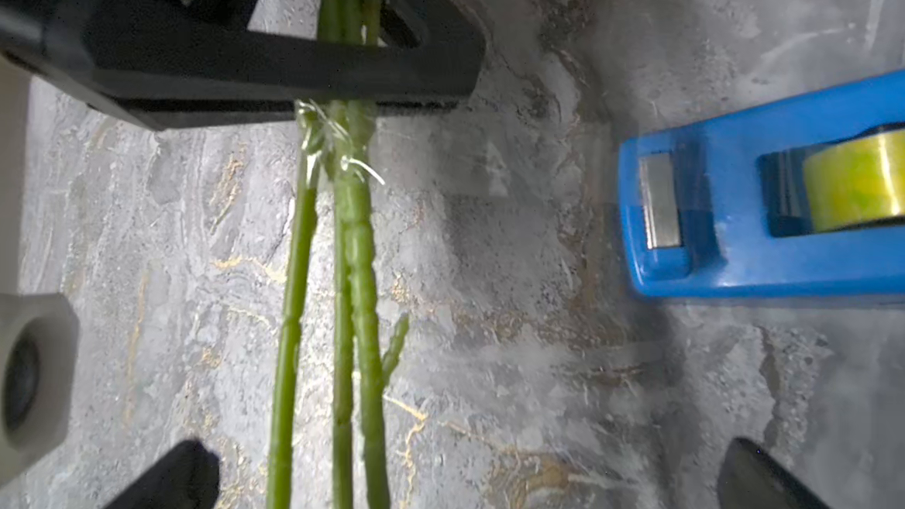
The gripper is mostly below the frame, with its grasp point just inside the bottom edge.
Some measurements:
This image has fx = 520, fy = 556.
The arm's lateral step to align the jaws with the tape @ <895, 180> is 3.9 inches right.
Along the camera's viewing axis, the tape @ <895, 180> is 4.7 inches out.
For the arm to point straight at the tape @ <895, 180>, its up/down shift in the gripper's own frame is 1.3 inches up.
